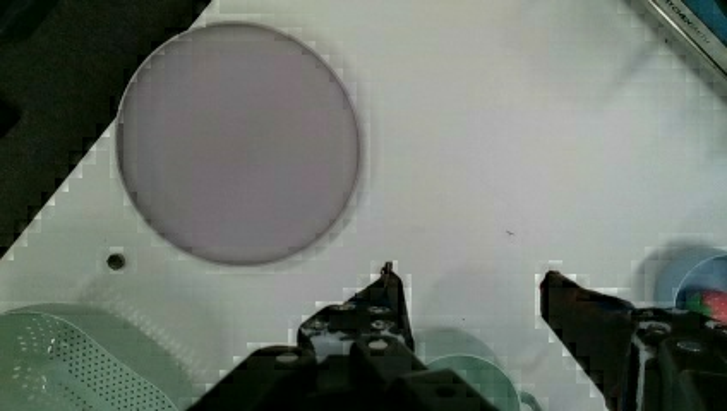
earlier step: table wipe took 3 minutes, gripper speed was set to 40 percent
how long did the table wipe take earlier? the table wipe took 3 minutes.
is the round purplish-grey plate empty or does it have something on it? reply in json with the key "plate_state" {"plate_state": "empty"}
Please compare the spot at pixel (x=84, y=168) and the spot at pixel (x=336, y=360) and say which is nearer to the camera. The spot at pixel (x=336, y=360)
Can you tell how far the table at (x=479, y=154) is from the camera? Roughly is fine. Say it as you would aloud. Fifty-five centimetres
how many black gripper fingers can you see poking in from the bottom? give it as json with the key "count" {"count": 2}
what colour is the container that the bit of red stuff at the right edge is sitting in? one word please blue
